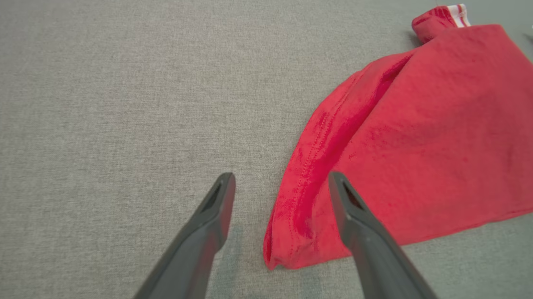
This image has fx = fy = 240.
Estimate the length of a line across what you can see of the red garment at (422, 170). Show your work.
Physical span ≈ 15.2 cm
Endpoints: (399, 54), (436, 236)
Apparent span = sqrt((436 - 399)^2 + (236 - 54)^2) = 186 px
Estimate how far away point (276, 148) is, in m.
0.183
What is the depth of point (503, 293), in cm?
17.0
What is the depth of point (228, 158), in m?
0.174
